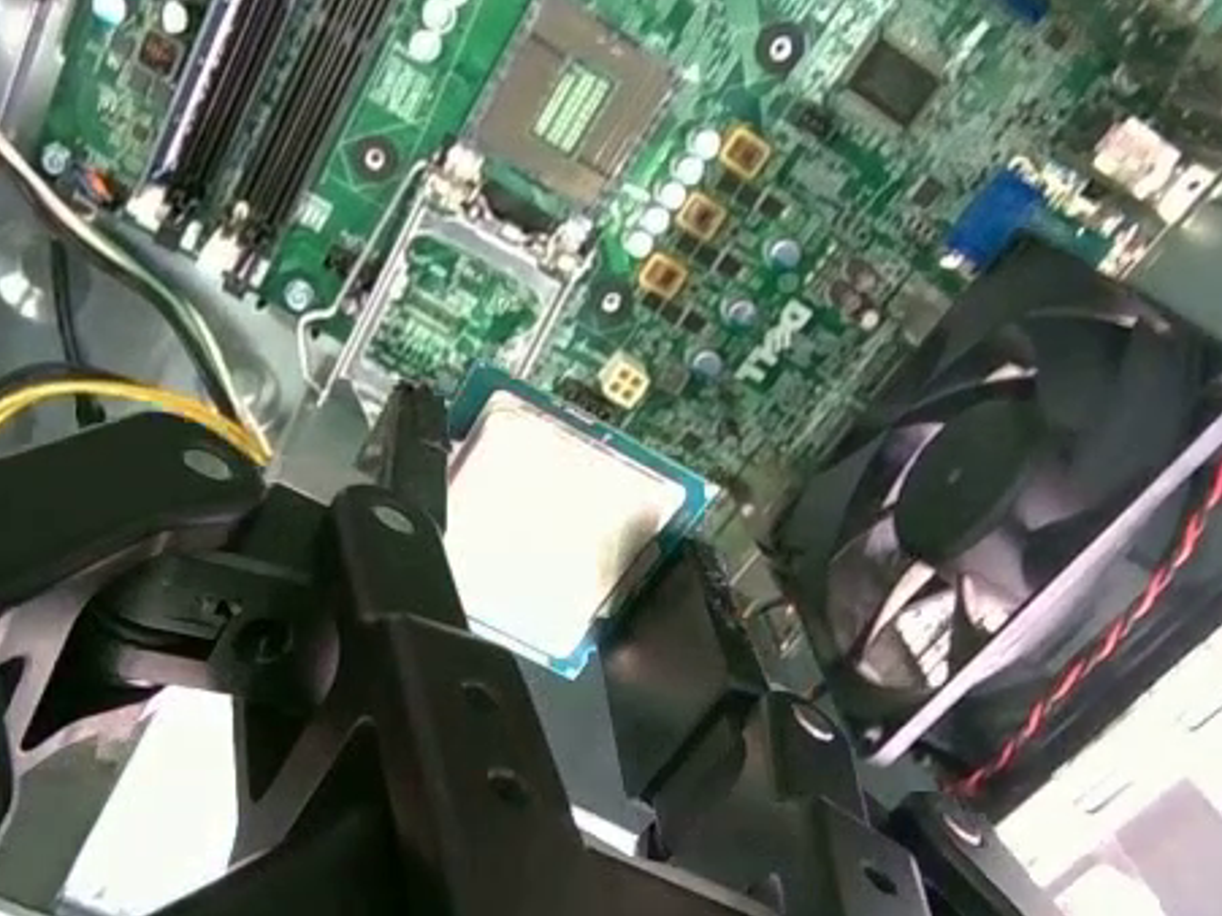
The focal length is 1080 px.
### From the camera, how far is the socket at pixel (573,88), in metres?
The socket at pixel (573,88) sits about 0.272 m away.

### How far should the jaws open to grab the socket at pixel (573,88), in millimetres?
Just about 41 mm.

